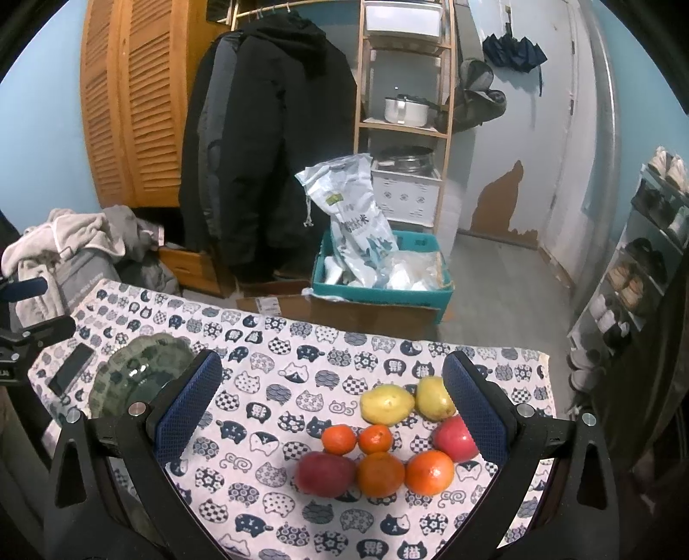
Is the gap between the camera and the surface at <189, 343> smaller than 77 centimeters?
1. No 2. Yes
2. Yes
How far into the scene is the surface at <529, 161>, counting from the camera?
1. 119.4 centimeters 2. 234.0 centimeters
1. 119.4 centimeters
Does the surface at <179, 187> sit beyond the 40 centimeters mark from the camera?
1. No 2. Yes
2. Yes
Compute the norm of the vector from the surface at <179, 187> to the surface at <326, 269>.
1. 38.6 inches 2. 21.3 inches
2. 21.3 inches
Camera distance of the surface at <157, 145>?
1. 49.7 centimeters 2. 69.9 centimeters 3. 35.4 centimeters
2. 69.9 centimeters
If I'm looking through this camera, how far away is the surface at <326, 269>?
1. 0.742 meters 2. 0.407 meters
1. 0.742 meters
